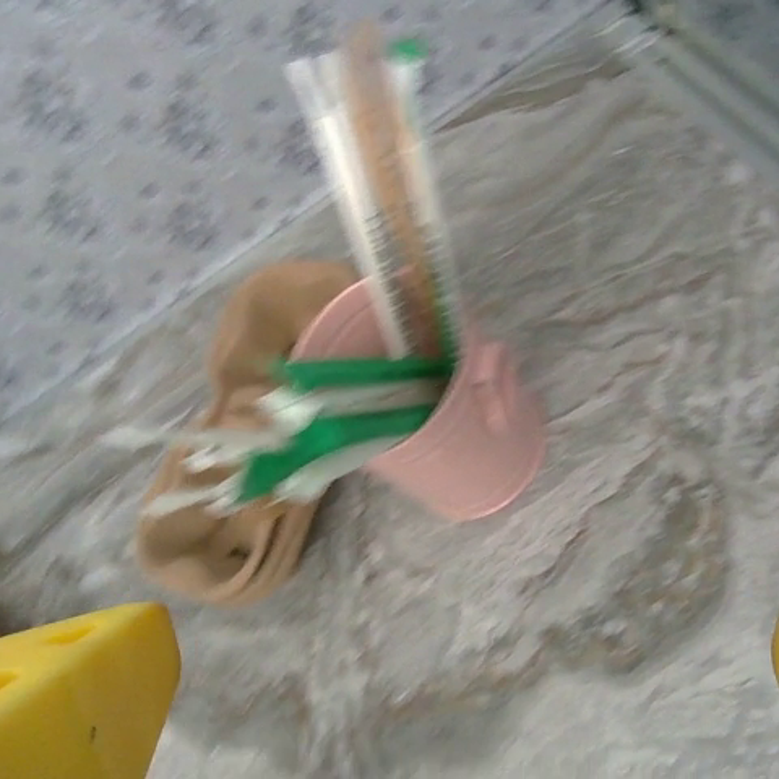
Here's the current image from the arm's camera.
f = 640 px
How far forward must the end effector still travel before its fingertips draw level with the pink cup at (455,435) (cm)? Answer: About 17.6 cm.
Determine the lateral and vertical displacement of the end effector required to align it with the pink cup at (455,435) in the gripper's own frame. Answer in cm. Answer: 0.7 cm to the left, 6.6 cm down.
